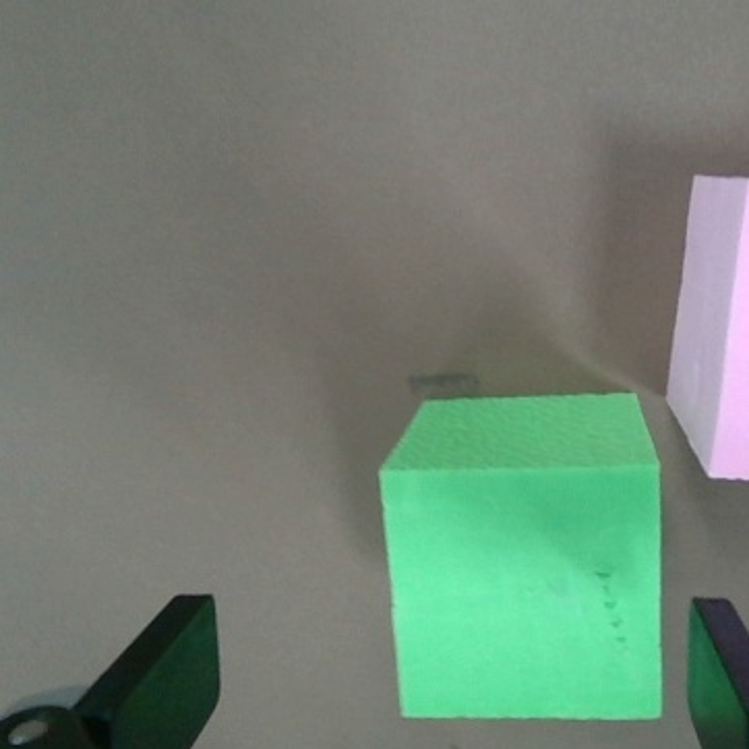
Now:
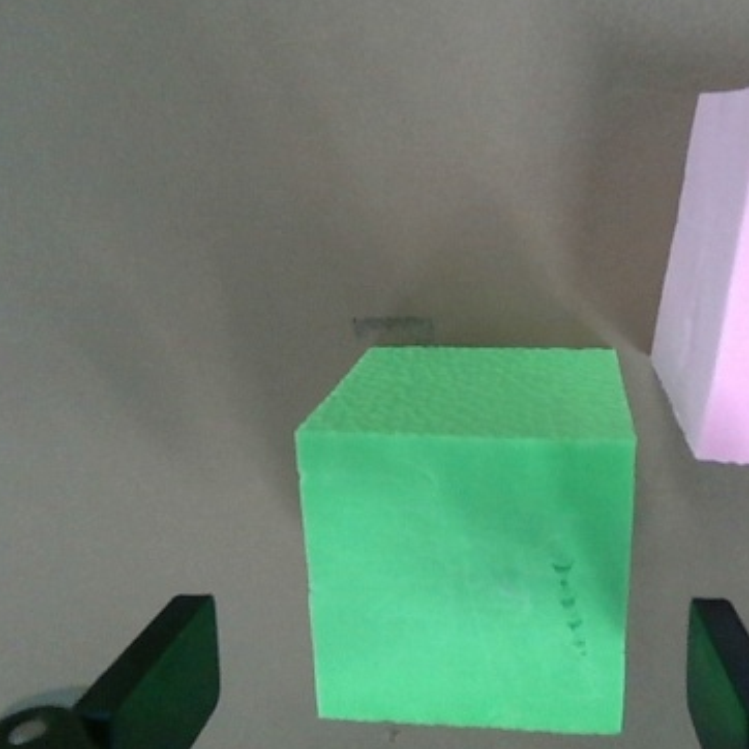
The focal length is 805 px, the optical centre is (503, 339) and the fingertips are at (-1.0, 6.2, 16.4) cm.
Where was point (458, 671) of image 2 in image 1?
[519, 669]
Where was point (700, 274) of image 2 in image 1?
[703, 326]
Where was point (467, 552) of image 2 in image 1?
[525, 565]
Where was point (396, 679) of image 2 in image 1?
[467, 679]
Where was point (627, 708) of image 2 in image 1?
[665, 695]
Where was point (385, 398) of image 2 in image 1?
[448, 441]
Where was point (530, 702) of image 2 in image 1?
[582, 694]
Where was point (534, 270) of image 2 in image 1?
[563, 329]
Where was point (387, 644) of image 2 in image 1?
[460, 649]
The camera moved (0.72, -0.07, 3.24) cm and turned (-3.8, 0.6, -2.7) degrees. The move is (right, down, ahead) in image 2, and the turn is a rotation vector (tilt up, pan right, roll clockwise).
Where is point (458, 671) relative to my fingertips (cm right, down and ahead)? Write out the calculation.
Match in image 1: (519, 669)
Lens distortion: small
Without the rotation = (519, 669) rotated by (3.8, -0.6, 2.7) degrees = (496, 608)
Disparity in y = 608 - 671 = -63 px
Pixels from centre = 608 - 339 = 269 px
Depth = (focal length × move down - pixels from centre × move ahead) / disparity = (805 × (-0.07) - 269 × 3.24) / (-63) = (-56.35 - 871.56) / (-63) = -927.91 / (-63) = 14.7 cm
Right of the camera = (x - centre x) × depth / focal length = (458 - 503) × 14.7 / 805 = -0.8 cm
Down from the camera = (y - centre y) × depth / focal length = (671 - 339) × 14.7 / 805 = 6.1 cm
Offset = (right, down, depth) - fingertips = (-0.8, 6.1, 14.7) - (-1.0, 6.2, 16.4) = (0.2, -0.1, -1.7) cm
Is that point where the fingertips would close? yes
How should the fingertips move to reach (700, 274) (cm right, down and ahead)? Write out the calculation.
Match in image 1: (703, 326)
Lens distortion: small
Without the rotation = (703, 326) rotated by (3.8, -0.6, 2.7) degrees = (696, 282)
Disparity in y = 282 - 274 = 8 px, too small to triangulate
Depth ≈ 15.3 cm
Right of the camera = (x - centre x) × depth / focal length = (700 - 503) × 15.3 / 805 = 3.7 cm
Down from the camera = (y - centre y) × depth / focal length = (274 - 339) × 15.3 / 805 = -1.2 cm
Offset = (right, down, depth) - fingertips = (3.7, -1.2, 15.3) - (-1.0, 6.2, 16.4) = (4.7, -7.4, -1.1) cm
Is that point where the fingertips would close? no
